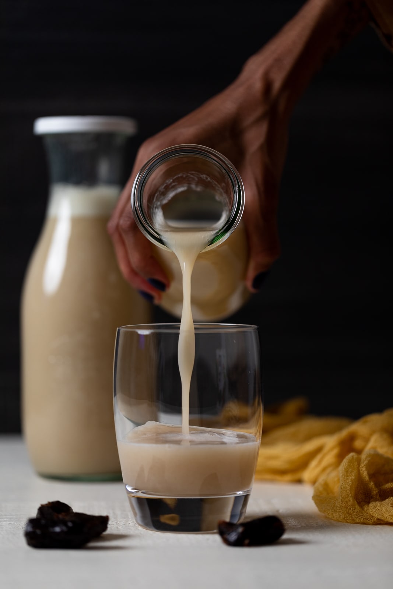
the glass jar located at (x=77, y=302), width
About 8.3 centimetres

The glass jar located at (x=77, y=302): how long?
About 24.2 centimetres

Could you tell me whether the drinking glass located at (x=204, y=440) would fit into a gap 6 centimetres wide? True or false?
False

